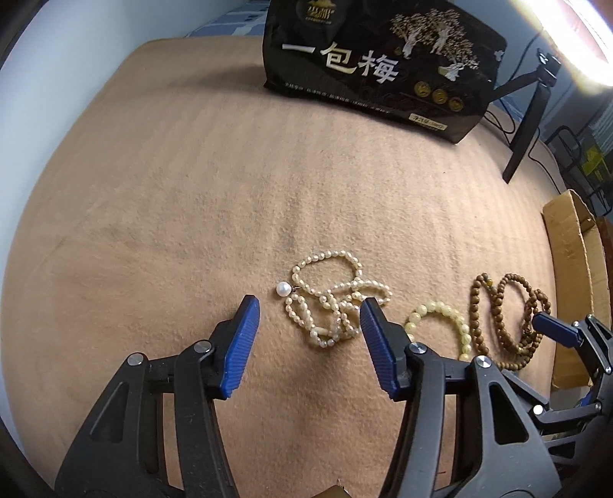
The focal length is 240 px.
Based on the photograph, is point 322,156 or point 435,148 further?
point 435,148

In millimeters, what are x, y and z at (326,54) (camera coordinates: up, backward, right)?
(172, -166, 17)

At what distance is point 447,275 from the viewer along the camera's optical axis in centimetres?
15.3

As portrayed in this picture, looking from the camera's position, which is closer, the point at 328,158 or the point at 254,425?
the point at 254,425

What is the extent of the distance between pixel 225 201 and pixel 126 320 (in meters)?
0.106

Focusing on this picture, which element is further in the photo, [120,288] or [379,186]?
[379,186]

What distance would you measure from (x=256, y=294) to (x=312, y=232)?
5.3cm

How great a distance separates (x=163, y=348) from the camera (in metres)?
0.111

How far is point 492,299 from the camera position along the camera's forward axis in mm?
148

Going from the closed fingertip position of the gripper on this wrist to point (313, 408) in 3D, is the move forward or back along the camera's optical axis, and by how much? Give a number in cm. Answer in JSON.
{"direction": "back", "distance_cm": 2.0}

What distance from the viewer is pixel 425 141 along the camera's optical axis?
0.693 feet

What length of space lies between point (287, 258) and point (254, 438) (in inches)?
4.48

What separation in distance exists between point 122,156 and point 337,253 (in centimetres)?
20.5

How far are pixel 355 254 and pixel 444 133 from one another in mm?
188

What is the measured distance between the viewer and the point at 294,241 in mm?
148

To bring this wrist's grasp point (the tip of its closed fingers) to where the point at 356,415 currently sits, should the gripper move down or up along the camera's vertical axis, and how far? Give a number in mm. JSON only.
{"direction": "down", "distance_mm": 68}

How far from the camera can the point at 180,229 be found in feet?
0.459

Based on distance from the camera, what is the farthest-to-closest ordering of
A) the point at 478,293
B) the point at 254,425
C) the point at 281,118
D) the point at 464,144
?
the point at 464,144
the point at 281,118
the point at 478,293
the point at 254,425

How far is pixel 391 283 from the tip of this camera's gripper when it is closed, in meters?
0.057

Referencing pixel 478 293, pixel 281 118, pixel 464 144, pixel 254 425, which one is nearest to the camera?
pixel 254 425

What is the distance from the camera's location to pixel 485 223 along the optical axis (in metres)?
0.180

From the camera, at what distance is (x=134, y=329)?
4.36 inches

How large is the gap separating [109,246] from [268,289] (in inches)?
4.83

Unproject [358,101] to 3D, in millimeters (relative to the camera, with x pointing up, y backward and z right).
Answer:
(140, -201, 51)

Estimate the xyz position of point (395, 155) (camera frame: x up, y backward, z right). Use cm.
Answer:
(7.8, -19.2, 7.9)

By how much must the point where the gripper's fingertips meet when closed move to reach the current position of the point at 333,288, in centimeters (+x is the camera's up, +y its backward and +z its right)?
(0.8, -0.5, 1.5)

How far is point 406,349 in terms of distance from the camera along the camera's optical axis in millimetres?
74
